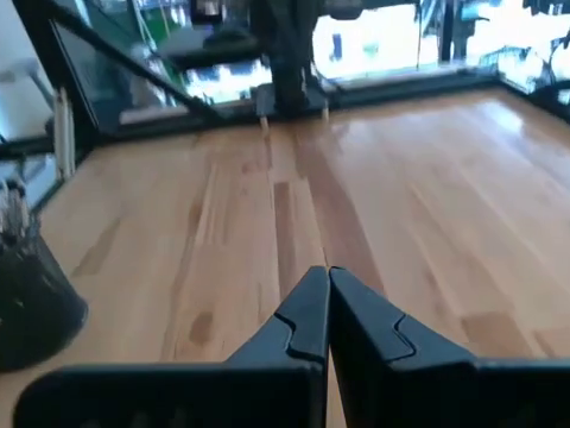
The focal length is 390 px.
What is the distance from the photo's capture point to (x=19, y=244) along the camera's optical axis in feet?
0.885

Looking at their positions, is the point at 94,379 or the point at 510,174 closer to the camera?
the point at 94,379

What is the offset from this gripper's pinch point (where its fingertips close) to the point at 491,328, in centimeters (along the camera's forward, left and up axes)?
(16.3, -13.4, -6.3)

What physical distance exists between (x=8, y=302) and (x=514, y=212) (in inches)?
17.37

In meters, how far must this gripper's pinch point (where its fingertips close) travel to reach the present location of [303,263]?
0.253

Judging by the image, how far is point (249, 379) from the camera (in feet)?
0.114

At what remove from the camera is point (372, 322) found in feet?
0.234

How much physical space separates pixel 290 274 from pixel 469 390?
0.316 m

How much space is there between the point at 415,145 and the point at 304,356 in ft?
1.700

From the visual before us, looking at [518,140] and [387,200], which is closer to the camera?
[387,200]

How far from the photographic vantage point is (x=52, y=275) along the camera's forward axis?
30.4cm

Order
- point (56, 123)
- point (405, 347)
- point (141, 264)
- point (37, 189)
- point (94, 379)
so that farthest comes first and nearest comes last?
point (56, 123) → point (37, 189) → point (141, 264) → point (405, 347) → point (94, 379)

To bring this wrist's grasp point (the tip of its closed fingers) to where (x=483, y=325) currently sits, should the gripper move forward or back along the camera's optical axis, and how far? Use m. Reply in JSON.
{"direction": "forward", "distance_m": 0.166}

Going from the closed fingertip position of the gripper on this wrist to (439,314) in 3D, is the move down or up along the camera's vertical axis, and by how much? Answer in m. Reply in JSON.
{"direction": "down", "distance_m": 0.057}

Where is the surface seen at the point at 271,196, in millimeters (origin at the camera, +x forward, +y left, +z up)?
(469, 16, 21)

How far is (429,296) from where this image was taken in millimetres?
305

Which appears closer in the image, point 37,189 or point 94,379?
point 94,379

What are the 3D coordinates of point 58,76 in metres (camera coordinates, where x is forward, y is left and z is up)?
(0.633, 0.367, 0.223)

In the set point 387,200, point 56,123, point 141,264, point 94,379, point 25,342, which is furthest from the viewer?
point 56,123

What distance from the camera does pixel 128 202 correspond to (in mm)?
510

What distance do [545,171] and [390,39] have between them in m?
3.015

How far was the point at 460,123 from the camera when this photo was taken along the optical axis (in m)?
0.571

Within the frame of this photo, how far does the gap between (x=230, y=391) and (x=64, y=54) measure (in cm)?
72.8

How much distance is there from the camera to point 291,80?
65.3 centimetres

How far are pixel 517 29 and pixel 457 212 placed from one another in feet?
11.505

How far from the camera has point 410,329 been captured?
0.068 m

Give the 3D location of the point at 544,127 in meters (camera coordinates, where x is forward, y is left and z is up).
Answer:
(0.518, -0.357, 0.119)
